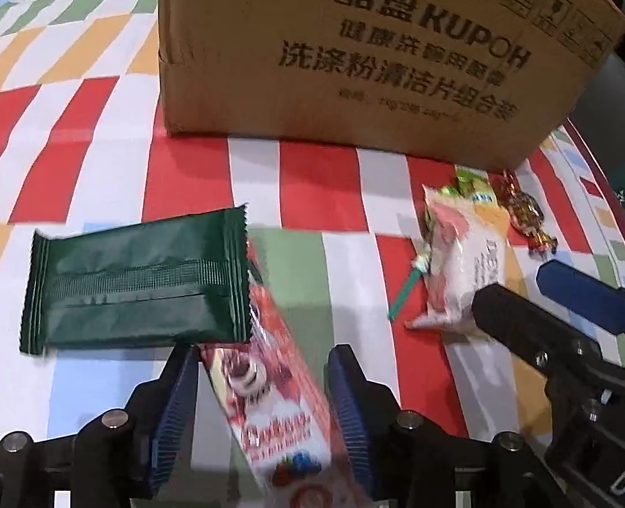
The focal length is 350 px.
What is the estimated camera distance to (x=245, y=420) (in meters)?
0.11

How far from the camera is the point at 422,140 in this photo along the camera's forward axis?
0.619 ft

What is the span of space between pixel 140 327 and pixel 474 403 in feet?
0.47

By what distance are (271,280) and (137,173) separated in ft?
0.27

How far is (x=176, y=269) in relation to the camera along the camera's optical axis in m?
0.12

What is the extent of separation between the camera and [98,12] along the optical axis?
227mm

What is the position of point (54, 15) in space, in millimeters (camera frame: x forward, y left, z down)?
(219, 241, -243)

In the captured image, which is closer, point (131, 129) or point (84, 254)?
point (84, 254)

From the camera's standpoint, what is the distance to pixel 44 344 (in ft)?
0.32

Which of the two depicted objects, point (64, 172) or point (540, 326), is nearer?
point (540, 326)

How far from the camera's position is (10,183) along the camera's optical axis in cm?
13.0

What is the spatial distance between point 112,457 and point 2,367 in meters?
0.09

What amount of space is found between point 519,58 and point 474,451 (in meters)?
0.17

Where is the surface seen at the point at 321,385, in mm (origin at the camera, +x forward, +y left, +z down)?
(126, -4, 49)

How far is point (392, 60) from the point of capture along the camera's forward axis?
139 millimetres

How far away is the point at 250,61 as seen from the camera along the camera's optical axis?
0.436 ft

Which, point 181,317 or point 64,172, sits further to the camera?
point 64,172
